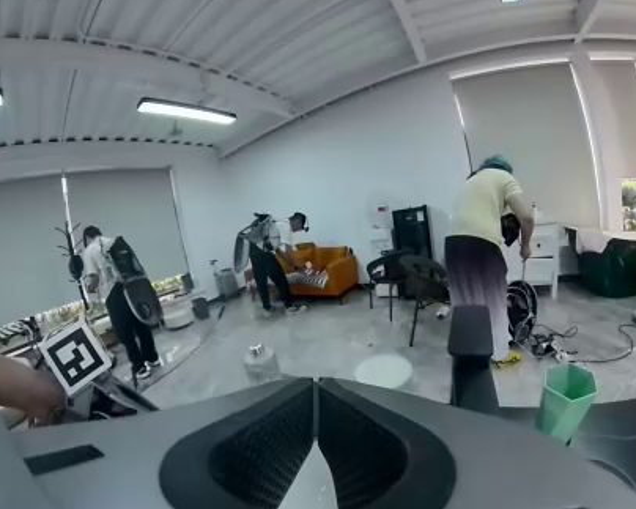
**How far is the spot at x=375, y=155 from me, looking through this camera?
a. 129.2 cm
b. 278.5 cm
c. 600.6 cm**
b. 278.5 cm

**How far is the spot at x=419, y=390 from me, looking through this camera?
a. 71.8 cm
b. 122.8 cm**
b. 122.8 cm

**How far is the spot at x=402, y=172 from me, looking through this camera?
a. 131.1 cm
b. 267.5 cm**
b. 267.5 cm

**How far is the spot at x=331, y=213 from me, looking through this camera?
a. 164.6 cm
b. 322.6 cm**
b. 322.6 cm

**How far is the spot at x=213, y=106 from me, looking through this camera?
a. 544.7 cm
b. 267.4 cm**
b. 267.4 cm

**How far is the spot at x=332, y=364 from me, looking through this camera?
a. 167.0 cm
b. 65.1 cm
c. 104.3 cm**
a. 167.0 cm

